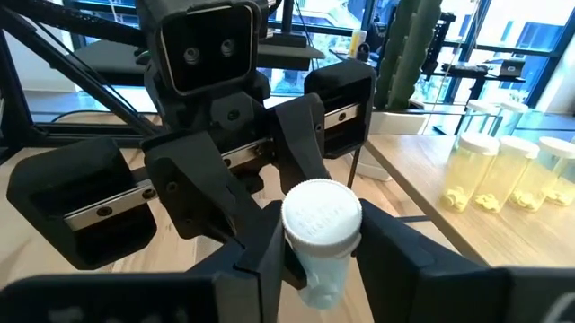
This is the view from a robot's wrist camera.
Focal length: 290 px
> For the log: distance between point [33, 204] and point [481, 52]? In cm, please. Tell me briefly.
About 447.6 cm apart.
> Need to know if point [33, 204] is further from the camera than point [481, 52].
no
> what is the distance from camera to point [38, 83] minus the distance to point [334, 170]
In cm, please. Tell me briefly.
Roughly 204.5 cm farther from the camera.
